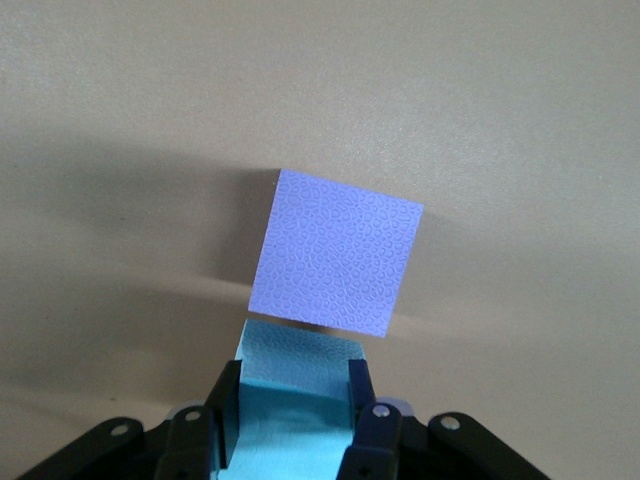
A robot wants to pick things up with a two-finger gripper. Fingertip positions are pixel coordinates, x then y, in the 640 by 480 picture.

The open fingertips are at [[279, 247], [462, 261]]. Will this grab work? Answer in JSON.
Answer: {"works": false, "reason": "finger_hits_object"}

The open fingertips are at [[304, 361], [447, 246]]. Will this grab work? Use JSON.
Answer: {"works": false, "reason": "slips"}

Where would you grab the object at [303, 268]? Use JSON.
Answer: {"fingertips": [[244, 290], [398, 174]]}

